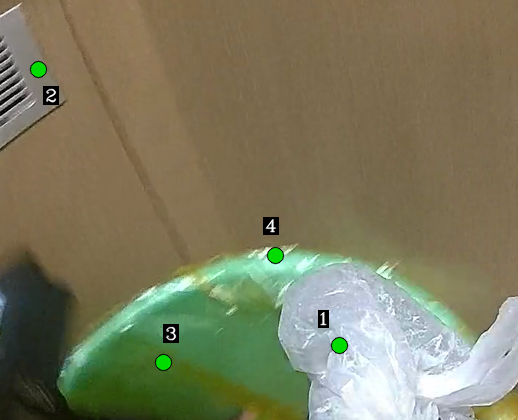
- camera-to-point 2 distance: 331 mm
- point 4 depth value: 341 mm
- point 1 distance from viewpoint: 145 mm
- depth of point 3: 385 mm
